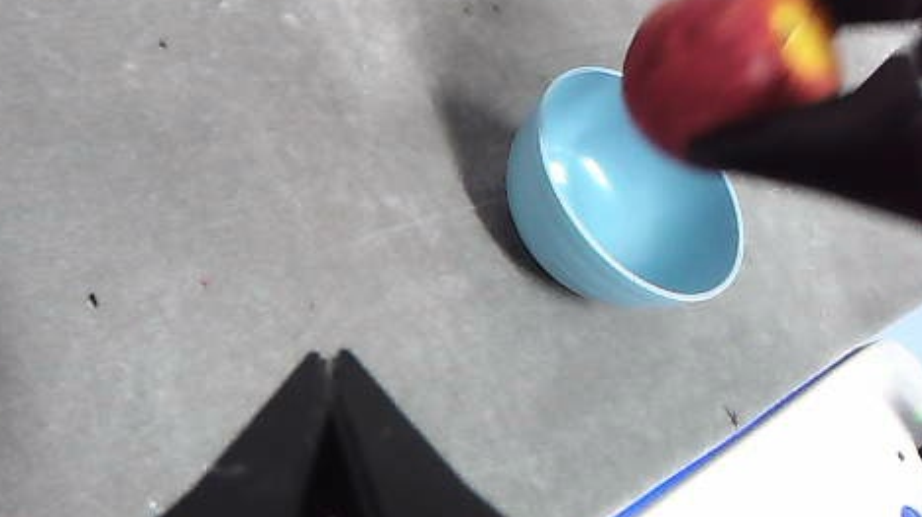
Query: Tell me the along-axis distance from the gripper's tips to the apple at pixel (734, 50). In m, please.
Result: 0.181 m.
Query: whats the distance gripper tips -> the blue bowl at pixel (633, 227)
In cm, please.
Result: 37.3 cm.
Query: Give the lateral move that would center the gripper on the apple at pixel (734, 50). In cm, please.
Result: 13.0 cm right.
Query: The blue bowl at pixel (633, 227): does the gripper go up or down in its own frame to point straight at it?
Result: Down.
